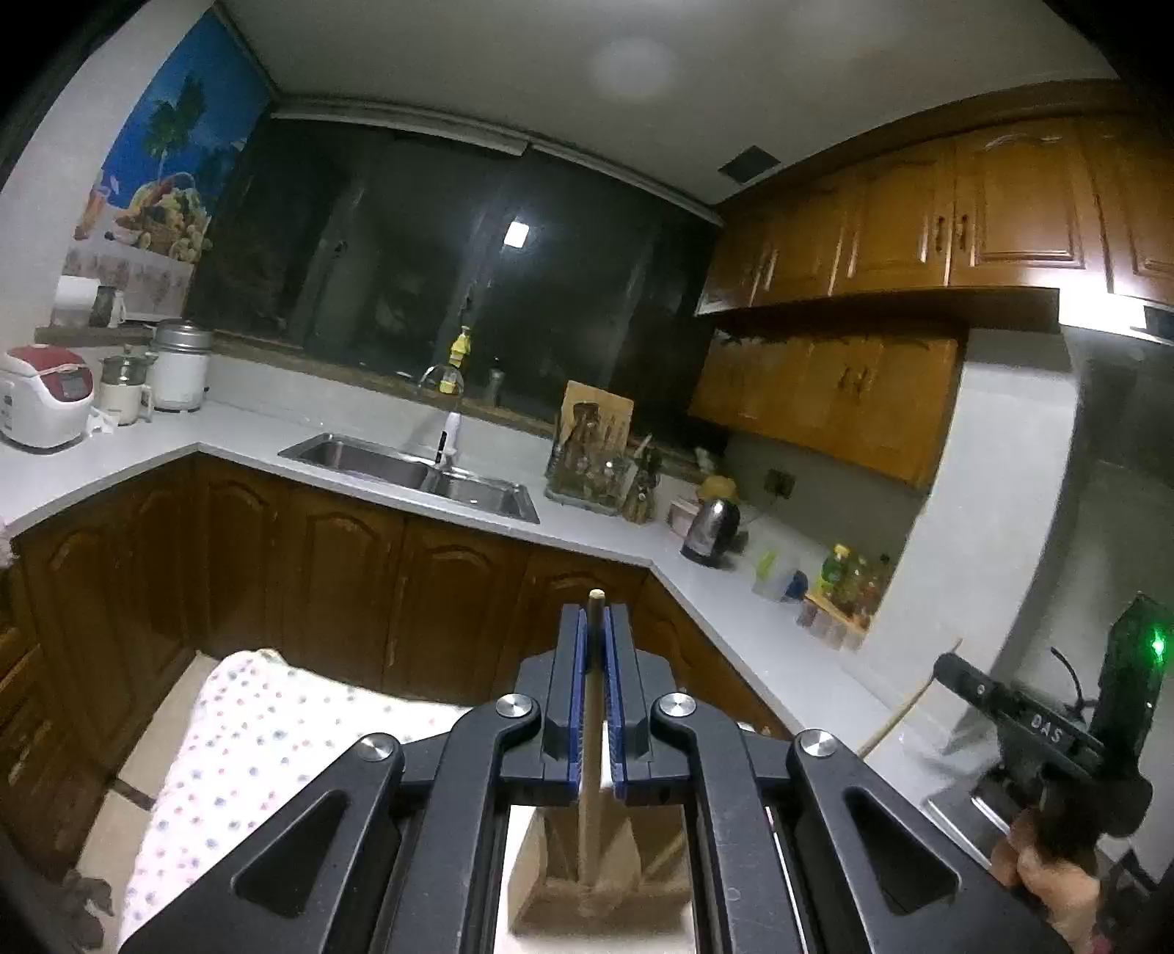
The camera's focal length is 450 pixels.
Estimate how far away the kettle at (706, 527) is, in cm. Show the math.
Physical span ≈ 15.7 cm
Edge pixels: (692, 521), (733, 540)
Span in pixels = √((733 - 692)² + (540 - 521)²) = 45 px
Depth = focal length × physical span / span in pixels = 450 × 15.7 / 45 = 157.0 cm
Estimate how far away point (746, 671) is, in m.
0.82
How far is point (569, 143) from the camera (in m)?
1.56
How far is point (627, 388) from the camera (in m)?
1.96
